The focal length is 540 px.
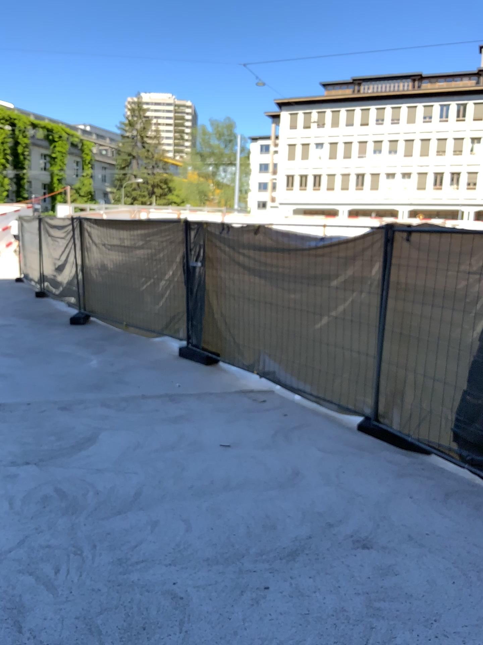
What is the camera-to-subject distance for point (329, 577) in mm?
2629

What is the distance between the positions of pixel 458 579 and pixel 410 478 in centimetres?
125

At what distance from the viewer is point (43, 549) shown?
277 cm

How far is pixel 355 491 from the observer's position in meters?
3.63

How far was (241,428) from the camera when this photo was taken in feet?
16.1

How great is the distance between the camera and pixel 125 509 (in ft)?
10.6

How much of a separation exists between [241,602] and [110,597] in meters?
0.58

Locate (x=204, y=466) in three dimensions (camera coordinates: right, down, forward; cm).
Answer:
(-28, 107, 397)

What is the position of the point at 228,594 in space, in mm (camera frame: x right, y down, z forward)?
(-62, 1241, 2459)

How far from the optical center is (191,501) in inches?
133

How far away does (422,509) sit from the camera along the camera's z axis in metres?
3.41

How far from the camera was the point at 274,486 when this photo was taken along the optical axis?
3658 millimetres

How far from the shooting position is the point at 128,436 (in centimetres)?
457

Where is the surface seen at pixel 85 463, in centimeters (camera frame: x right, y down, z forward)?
(-114, 103, 393)

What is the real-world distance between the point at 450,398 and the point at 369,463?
2.99 ft
